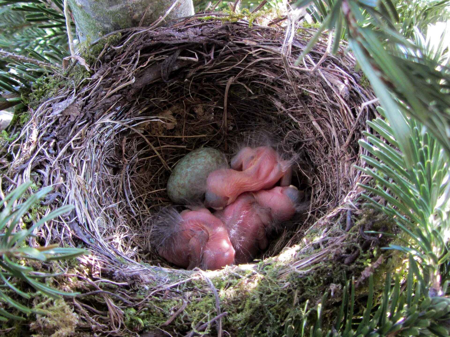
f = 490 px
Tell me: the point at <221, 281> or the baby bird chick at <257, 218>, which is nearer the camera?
point at <221, 281>

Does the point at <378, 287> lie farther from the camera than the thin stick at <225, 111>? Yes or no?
No

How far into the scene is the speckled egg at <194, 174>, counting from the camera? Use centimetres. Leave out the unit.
20.6

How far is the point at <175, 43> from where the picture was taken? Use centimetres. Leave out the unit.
18.5

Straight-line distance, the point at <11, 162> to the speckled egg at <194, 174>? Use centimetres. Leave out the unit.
7.4

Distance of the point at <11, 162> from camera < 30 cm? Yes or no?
Yes

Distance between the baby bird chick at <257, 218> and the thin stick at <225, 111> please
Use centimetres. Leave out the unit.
4.9

